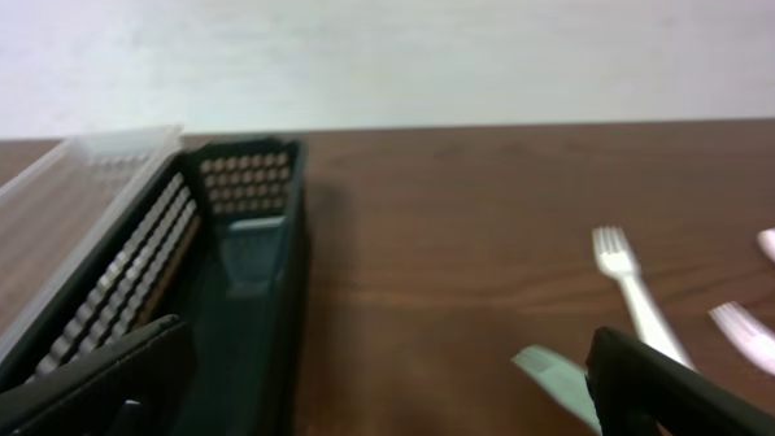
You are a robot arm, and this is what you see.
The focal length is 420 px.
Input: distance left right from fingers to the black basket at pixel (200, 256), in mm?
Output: 177 mm left.
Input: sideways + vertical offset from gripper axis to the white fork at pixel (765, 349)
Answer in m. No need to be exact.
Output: 0.24 m right, 0.13 m down.
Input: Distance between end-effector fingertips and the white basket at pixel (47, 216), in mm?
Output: 425 mm.
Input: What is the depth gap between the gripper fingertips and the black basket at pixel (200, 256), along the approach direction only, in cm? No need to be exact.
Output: 26 cm.
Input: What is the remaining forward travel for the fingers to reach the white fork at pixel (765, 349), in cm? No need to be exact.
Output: 13 cm.
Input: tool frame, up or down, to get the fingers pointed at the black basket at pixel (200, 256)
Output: Down.
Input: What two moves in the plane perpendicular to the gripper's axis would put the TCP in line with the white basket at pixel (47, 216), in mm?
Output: 314 mm left, 100 mm down.
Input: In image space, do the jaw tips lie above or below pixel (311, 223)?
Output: Below.
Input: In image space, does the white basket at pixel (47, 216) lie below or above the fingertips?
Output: Above.
